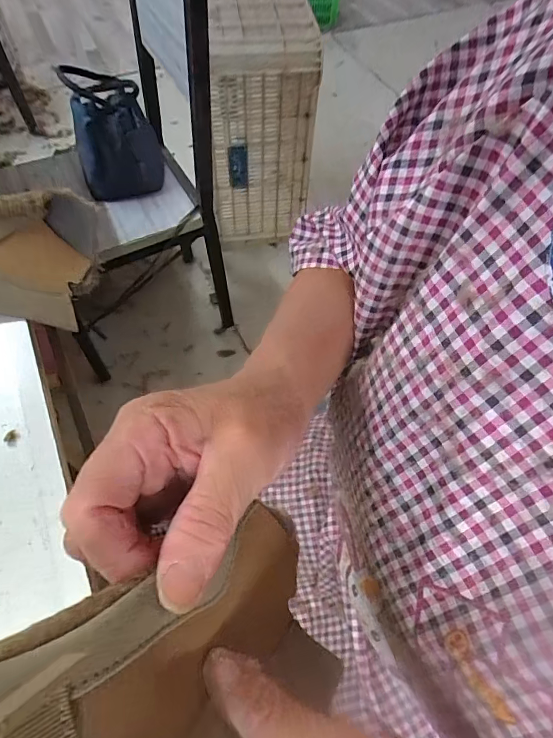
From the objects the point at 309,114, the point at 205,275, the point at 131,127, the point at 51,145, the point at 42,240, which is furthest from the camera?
the point at 51,145

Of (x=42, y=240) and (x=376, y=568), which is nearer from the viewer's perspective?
(x=376, y=568)

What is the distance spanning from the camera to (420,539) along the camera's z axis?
23.2cm

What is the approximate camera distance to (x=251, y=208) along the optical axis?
4.394ft

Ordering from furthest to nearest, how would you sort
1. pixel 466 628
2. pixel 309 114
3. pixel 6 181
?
pixel 309 114
pixel 6 181
pixel 466 628

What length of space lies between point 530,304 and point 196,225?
854 mm

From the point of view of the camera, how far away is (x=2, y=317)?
0.408m

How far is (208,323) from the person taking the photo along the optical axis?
1312mm

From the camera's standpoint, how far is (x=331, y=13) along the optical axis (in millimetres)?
2121

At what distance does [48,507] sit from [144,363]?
2.849 ft

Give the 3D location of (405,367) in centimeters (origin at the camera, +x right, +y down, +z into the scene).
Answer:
(7.2, 0.0, 24.1)

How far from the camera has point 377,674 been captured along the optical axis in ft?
1.241

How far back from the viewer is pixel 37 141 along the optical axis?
1677 millimetres

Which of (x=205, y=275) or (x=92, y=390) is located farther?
(x=205, y=275)

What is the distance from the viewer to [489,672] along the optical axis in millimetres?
195

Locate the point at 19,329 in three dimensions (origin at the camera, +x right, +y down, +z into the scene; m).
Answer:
(-0.243, -0.037, 0.402)

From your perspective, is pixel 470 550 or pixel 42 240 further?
pixel 42 240

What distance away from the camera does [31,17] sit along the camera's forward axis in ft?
6.394

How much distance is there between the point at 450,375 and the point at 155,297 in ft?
3.638

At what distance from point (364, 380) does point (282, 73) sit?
1055mm

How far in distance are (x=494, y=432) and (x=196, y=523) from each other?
0.480 ft

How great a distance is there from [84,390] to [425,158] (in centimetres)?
101.3

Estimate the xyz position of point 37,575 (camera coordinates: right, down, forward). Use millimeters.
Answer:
(-169, 146, 297)
